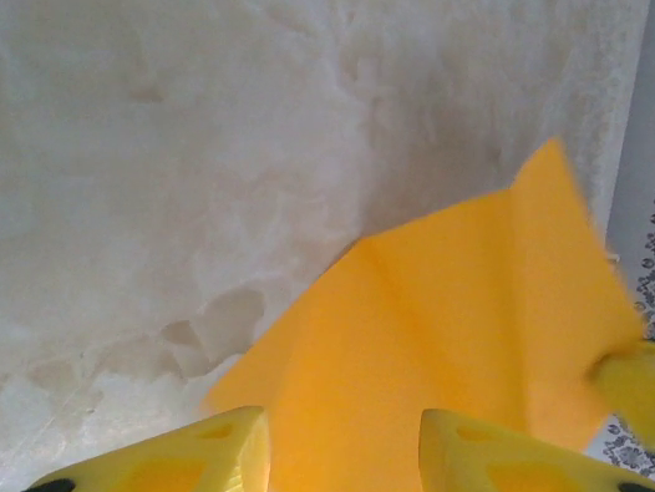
What distance is point (490, 471) from the camera at?
Options: 13.3 cm | 6.8 cm | 26.3 cm | 3.4 cm
6.8 cm
Depth to point (496, 62), please.
Options: 56.0 cm | 28.5 cm
28.5 cm
Please tell me the depth of point (61, 436) as seen from the camera.
Options: 7.1 cm | 12.9 cm
12.9 cm
Check which of point (597, 126) and point (354, 81) is farther from the camera.
Options: point (597, 126) | point (354, 81)
point (597, 126)
